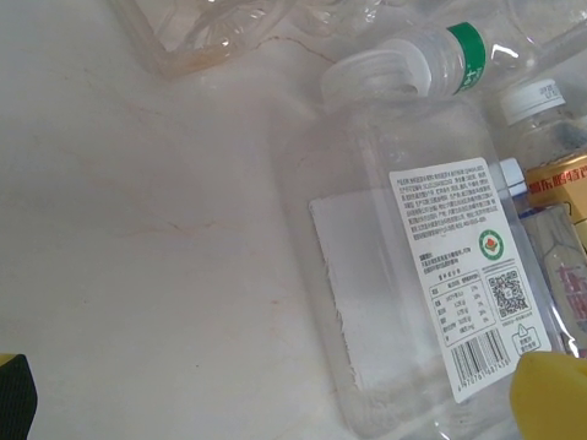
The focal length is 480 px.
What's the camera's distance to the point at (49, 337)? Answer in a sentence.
From where the picture was taken, the point at (49, 337) is about 15.3 cm away.
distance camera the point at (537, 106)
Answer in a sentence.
The camera sees the point at (537, 106) at a depth of 27.1 cm.
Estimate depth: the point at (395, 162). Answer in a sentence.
The distance from the camera to the point at (395, 162) is 18.4 cm.
